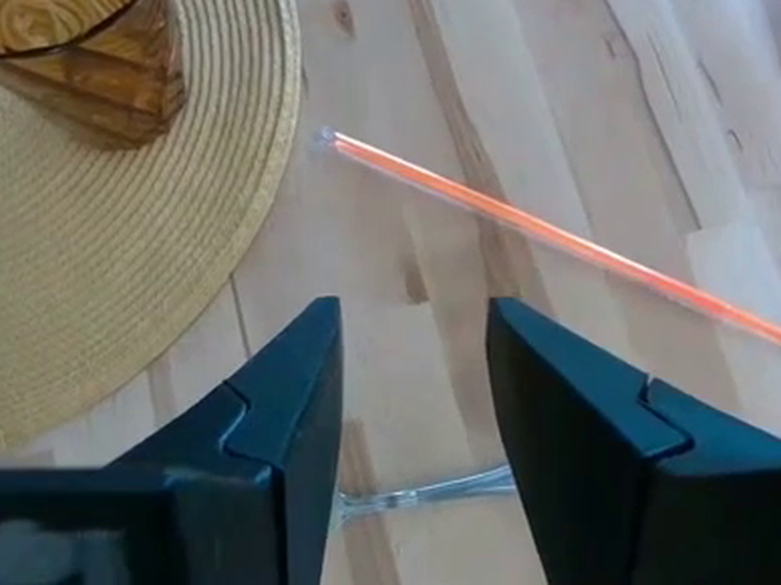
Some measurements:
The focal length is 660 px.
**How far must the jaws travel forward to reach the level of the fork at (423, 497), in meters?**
Roughly 0.127 meters.

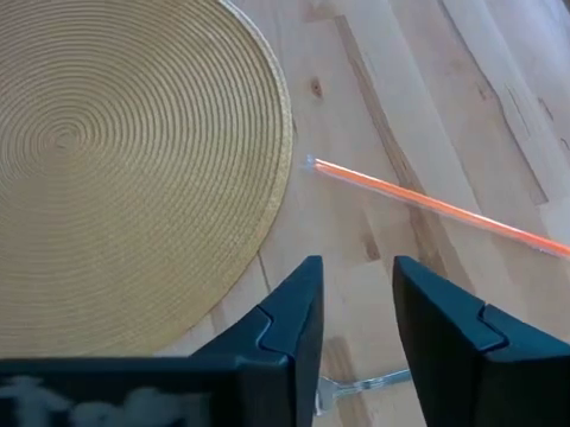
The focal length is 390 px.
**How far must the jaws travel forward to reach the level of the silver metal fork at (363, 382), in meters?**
Roughly 0.111 meters.

